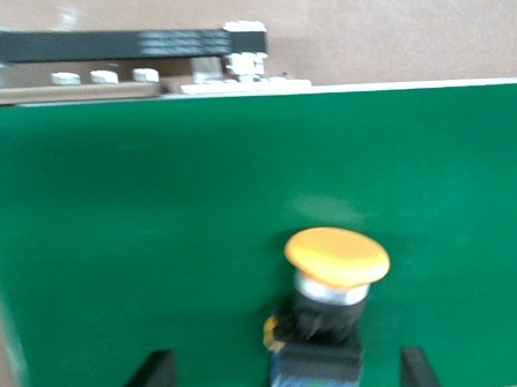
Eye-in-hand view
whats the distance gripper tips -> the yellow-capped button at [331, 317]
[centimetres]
2.5 cm
